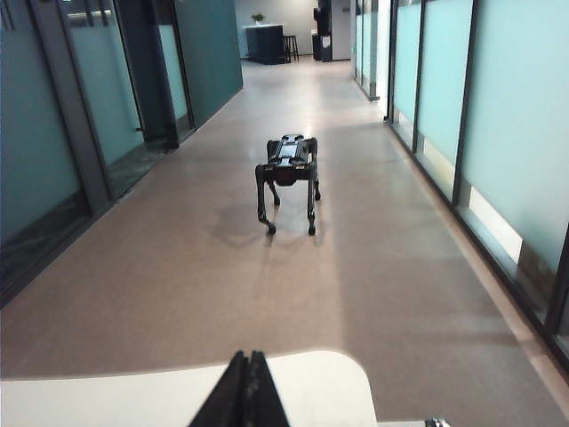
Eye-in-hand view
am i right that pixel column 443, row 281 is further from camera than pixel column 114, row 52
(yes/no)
no
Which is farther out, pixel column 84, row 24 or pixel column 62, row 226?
pixel column 84, row 24
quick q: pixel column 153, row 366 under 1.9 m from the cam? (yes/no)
yes
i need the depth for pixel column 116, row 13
approx. 3.33 m
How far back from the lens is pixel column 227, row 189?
approx. 3.01 m
